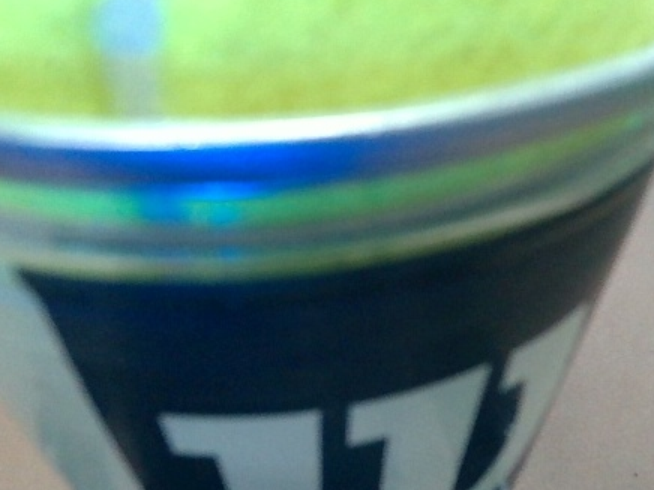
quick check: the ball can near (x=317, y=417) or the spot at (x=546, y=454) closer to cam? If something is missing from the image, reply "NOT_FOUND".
The ball can near (x=317, y=417), it seems.
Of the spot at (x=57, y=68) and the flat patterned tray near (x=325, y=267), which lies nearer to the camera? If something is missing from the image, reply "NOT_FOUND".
NOT_FOUND
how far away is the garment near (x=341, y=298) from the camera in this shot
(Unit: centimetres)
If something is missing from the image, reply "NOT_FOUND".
NOT_FOUND
